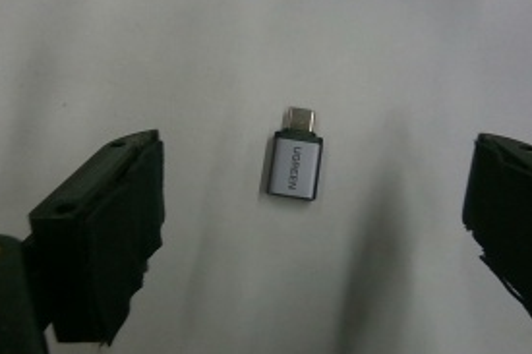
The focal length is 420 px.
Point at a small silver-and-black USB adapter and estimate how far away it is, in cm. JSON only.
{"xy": [298, 144], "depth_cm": 12.1}
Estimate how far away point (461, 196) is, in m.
0.126
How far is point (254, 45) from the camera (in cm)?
13.3
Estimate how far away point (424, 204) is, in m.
0.125
